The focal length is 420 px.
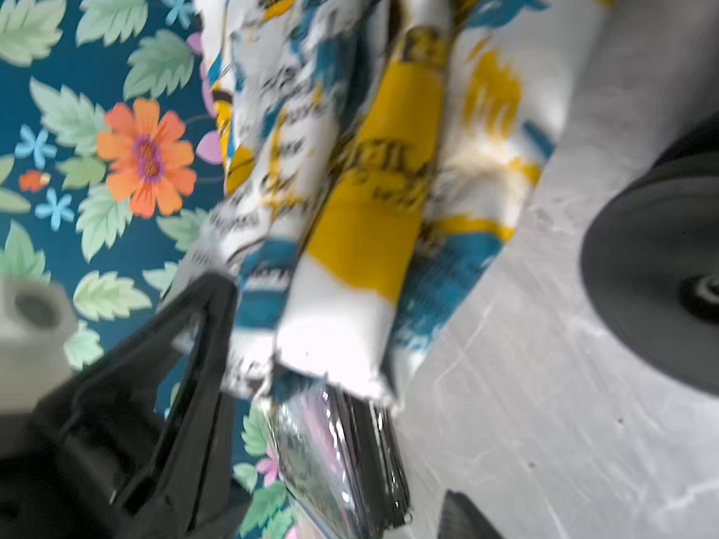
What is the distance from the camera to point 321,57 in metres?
0.13

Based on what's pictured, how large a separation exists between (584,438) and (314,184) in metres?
0.16

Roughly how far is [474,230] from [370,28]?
2.67 inches

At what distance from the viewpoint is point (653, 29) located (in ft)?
0.45

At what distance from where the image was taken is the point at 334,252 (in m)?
0.11

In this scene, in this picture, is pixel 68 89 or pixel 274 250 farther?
pixel 68 89

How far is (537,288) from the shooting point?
0.626 ft

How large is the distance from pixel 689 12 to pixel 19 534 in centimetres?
23.2

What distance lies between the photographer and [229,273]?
0.14m

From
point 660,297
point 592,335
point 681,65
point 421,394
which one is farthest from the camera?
point 421,394

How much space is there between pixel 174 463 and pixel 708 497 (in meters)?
0.18

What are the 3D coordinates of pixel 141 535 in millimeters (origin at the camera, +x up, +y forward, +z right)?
(-47, 72, -41)

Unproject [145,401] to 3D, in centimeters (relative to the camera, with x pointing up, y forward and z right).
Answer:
(-5.0, 15.7, -8.7)

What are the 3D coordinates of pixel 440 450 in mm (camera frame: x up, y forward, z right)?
(-108, 272, 49)

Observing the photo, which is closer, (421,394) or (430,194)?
(430,194)

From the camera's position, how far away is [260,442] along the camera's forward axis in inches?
20.60

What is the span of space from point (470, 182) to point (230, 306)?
0.09 metres

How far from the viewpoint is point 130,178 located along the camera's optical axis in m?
0.39

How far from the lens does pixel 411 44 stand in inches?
4.64

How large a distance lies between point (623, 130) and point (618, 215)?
0.05 metres

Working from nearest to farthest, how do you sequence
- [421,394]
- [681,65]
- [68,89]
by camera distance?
[681,65]
[421,394]
[68,89]

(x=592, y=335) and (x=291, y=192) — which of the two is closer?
(x=291, y=192)

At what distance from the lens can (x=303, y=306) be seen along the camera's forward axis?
0.380ft
